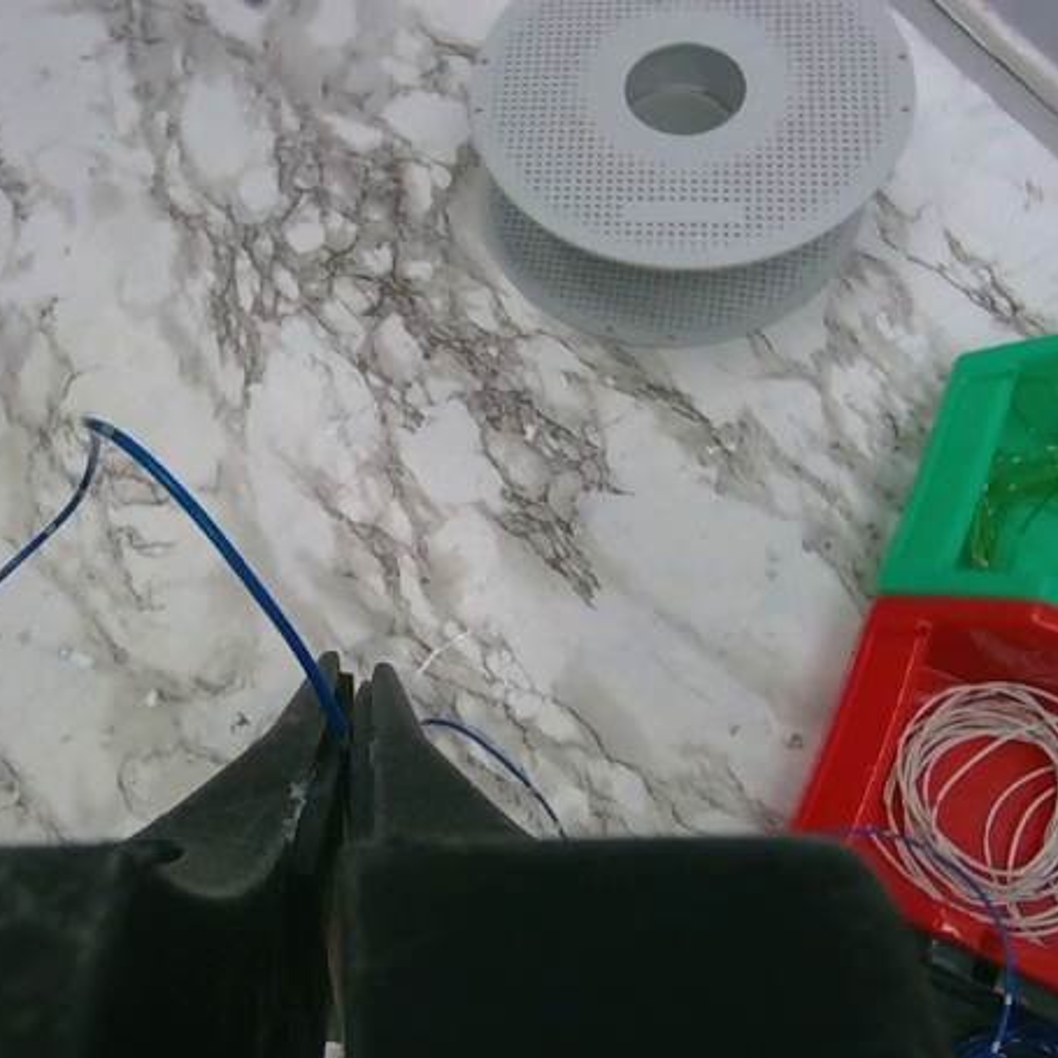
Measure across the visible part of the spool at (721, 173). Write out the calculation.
Real span ≈ 17.3 cm
Endpoints: (487, 173), (887, 173)
Span in pixels = 887 − 487 = 400 px
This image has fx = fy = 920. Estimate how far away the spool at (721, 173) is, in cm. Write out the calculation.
Depth = focal length × real span ÷ span in pixels = 920 × 17.3 ÷ 400 = 39.8 cm
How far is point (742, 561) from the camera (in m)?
0.414
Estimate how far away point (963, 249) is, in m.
0.448
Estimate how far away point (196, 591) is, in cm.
44.4
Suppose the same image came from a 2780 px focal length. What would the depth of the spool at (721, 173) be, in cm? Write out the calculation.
Depth = focal length × real span ÷ span in pixels = 2780 × 17.3 ÷ 400 = 120.2 cm
